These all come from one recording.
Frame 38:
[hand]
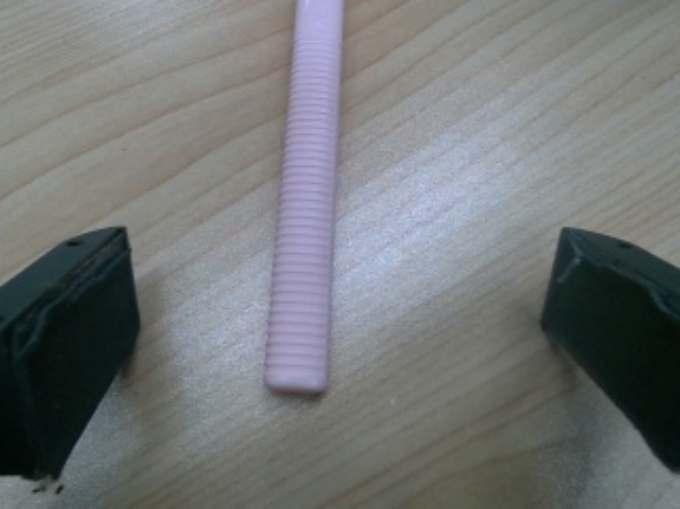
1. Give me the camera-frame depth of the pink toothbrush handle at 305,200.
about 10.2cm
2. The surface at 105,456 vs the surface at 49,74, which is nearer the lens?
the surface at 105,456
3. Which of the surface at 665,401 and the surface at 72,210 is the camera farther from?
the surface at 72,210
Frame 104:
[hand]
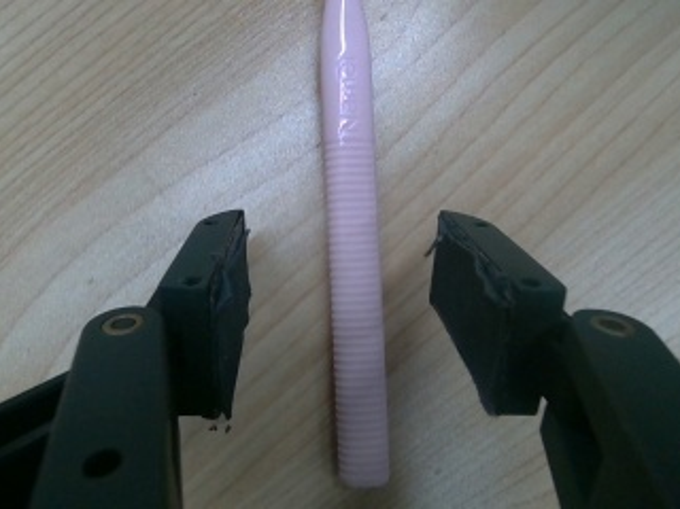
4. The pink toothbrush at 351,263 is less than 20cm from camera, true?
yes
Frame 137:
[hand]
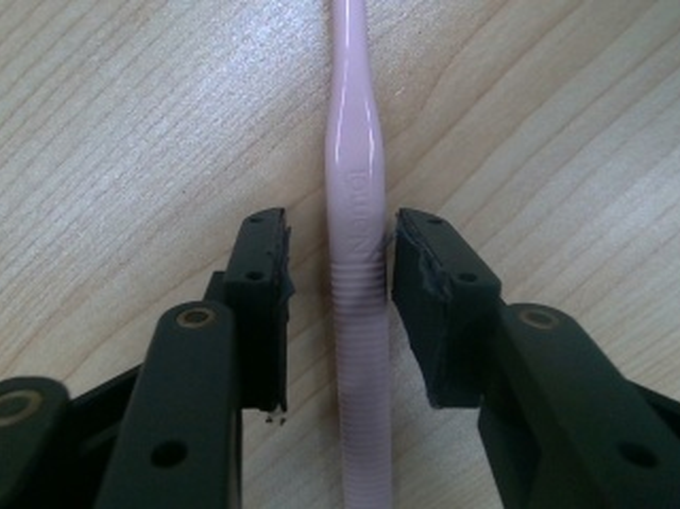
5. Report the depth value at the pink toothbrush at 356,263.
about 9.6cm
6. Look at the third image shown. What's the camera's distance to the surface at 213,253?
about 11.0cm
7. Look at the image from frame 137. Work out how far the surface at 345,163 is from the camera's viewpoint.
about 9.2cm
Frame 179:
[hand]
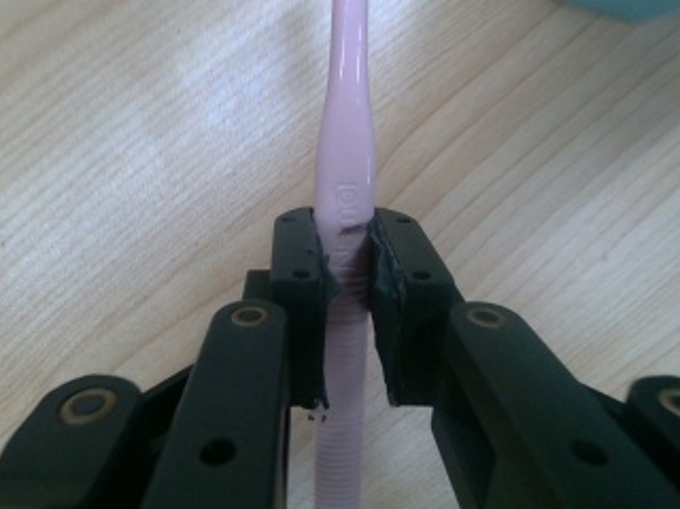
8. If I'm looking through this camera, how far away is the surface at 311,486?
about 15.6cm
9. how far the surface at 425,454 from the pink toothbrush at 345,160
about 11.5cm
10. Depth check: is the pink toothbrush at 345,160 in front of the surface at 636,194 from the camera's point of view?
yes
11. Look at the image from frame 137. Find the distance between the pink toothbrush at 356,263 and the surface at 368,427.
about 3.8cm
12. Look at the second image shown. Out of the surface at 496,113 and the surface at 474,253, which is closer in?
the surface at 474,253
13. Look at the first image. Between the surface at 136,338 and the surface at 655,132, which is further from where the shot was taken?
the surface at 655,132
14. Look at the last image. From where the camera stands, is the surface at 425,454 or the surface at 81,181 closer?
the surface at 81,181
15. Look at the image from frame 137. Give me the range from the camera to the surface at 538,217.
about 11.6cm
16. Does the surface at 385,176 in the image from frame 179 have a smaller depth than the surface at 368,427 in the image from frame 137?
no
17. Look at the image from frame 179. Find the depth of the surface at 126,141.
about 13.5cm
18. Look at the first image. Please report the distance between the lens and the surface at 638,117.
about 12.8cm
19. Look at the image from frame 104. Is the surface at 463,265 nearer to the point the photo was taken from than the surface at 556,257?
yes
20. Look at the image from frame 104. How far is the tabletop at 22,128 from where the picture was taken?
about 11.4cm
